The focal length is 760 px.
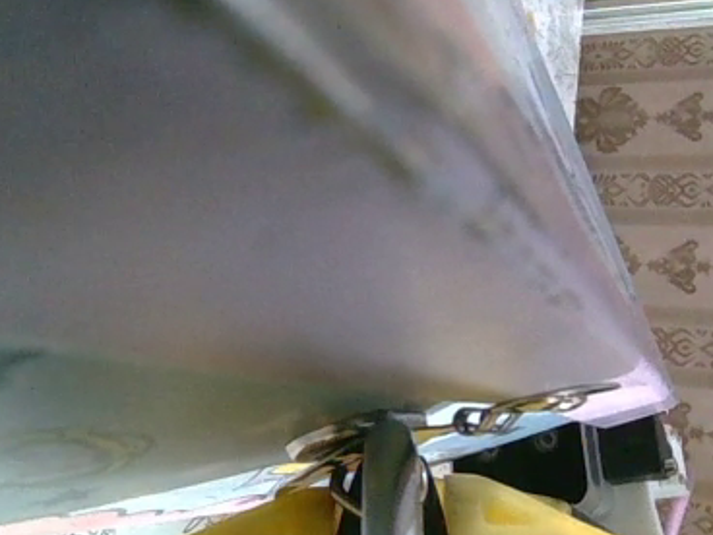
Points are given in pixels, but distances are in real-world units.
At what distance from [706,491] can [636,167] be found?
0.287 meters

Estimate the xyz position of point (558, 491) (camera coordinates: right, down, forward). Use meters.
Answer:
(0.057, 0.062, 0.210)

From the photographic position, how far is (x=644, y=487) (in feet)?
0.692

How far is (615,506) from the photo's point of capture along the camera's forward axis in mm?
210

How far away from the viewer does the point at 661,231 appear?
0.663m

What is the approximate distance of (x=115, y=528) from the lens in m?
0.177

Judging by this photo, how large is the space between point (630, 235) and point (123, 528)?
588 millimetres

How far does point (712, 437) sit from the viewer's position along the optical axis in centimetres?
60.6

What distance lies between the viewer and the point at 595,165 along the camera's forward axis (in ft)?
2.314

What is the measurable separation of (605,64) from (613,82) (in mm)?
21

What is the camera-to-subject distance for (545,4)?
1.786ft

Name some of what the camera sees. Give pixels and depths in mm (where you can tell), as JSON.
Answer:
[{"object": "padlock", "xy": [392, 489], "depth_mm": 73}, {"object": "tin", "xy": [142, 130]}]

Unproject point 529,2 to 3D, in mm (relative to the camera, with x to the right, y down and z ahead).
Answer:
(119, -181, 508)

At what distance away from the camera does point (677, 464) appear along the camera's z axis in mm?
216
